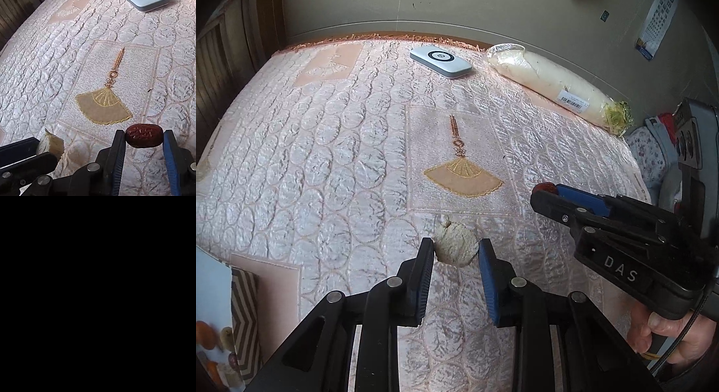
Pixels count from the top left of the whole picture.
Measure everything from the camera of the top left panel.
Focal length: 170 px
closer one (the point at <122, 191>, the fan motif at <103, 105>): The point at <122, 191>
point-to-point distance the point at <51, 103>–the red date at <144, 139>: 0.15 metres
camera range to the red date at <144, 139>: 0.11 metres
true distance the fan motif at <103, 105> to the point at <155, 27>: 0.14 metres
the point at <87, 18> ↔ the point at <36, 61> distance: 0.13 metres
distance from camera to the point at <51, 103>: 0.22 metres
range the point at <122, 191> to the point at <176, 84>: 0.12 metres
